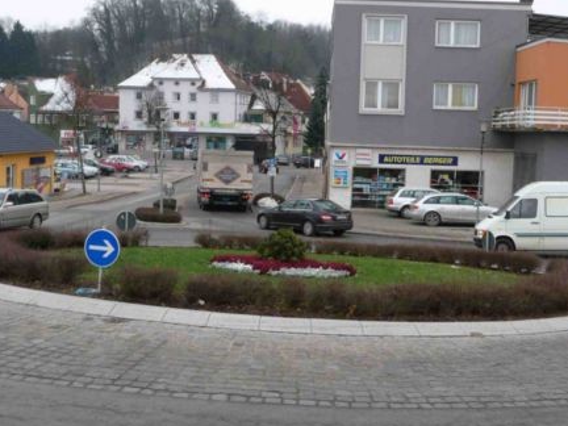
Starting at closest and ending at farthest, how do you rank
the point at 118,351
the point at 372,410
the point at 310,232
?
1. the point at 372,410
2. the point at 118,351
3. the point at 310,232

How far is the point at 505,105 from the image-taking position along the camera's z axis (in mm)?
40184

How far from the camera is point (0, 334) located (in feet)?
36.4

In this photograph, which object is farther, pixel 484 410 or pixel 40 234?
pixel 40 234

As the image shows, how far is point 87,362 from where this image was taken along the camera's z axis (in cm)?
993

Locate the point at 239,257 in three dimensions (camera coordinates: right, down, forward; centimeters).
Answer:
(-90, 90, 1692)

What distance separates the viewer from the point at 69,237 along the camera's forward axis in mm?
19249

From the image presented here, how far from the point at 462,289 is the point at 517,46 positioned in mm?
29407

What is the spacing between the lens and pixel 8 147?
44.3 m

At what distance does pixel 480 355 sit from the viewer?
11.1 metres

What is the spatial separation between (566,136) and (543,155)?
52.6 inches

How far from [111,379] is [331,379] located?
252 centimetres

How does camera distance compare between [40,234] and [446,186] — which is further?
[446,186]

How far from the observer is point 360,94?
4055 centimetres

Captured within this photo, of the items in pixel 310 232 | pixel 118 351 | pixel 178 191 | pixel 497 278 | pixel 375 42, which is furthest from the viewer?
pixel 178 191

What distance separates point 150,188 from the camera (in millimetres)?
56365

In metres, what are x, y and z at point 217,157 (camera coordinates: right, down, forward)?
(-3.27, -2.78, 40.44)

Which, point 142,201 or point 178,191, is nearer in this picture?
point 142,201

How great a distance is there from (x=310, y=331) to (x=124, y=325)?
269cm

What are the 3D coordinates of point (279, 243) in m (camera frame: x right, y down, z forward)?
(-0.09, 0.62, 16.67)

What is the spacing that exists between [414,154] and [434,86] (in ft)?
11.8

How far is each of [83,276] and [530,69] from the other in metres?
28.6

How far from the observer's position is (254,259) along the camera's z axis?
16.6m
